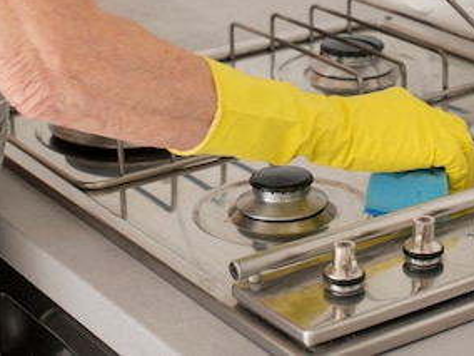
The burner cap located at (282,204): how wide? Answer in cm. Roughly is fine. approx. 8 cm
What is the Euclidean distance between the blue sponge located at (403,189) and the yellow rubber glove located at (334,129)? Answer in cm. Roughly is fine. approx. 8 cm
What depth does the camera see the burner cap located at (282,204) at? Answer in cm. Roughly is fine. approx. 162 cm
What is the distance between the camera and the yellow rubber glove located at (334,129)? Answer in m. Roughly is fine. approx. 1.58 m
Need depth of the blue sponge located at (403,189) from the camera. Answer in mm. approx. 1607 mm
